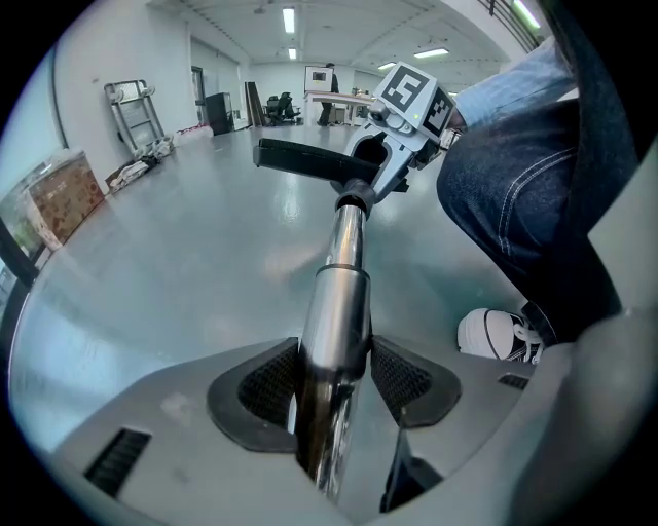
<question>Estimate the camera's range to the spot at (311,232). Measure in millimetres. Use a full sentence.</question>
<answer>The spot at (311,232) has a depth from the camera of 267 mm.</answer>
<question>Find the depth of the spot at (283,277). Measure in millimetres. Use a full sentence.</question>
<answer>From the viewpoint of this photo, the spot at (283,277) is 205 mm away.</answer>
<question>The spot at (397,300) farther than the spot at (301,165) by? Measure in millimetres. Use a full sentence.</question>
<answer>Compared with the spot at (301,165), the spot at (397,300) is farther from the lens by 37 mm.</answer>
